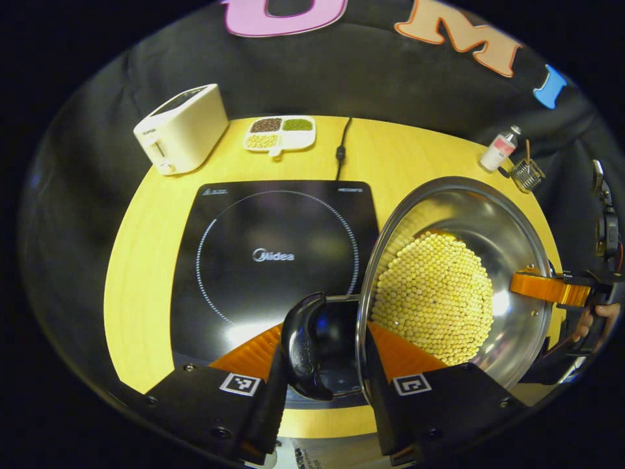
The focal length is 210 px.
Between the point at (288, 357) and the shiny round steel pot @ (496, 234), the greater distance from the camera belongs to the shiny round steel pot @ (496, 234).
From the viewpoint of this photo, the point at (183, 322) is 189 mm away.
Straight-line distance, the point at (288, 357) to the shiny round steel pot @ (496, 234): 250 mm.
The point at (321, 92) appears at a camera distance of 342 mm.
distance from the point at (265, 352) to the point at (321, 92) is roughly 481 mm
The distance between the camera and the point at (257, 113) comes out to 393 mm.
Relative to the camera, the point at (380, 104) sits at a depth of 362 mm.
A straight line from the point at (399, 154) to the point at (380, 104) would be 149 mm long.
